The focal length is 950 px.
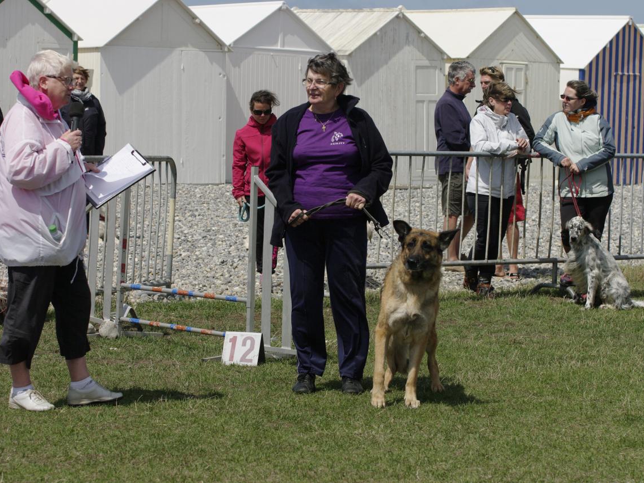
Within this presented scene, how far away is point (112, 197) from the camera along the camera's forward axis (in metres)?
5.36

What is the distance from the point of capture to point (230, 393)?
5.86 m

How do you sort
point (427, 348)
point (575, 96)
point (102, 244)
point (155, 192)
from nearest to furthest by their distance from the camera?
point (427, 348) < point (575, 96) < point (102, 244) < point (155, 192)

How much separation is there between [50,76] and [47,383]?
80.0 inches

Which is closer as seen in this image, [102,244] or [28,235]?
[28,235]

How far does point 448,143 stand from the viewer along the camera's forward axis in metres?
10.2

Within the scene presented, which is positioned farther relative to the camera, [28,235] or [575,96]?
[575,96]

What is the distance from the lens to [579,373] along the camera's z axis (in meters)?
6.44

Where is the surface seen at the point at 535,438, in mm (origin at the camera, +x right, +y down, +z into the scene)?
(1109, 1023, 4933)

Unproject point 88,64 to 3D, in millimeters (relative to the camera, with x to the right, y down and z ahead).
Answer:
(-4798, -3643, 19470)

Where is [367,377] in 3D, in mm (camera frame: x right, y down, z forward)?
(309, 912, 6373)

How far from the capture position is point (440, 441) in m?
4.88

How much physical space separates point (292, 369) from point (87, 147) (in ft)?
16.6

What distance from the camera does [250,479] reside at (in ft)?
14.1

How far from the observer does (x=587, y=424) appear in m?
5.21

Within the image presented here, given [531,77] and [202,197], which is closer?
[202,197]

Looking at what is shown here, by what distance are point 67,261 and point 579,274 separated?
564 centimetres

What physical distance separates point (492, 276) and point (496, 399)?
4.68m

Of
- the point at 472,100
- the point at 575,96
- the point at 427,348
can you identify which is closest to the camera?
the point at 427,348

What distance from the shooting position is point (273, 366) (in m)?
6.57

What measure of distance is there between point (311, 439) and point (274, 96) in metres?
4.56

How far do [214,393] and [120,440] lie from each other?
111 centimetres

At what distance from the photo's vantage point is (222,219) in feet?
51.9
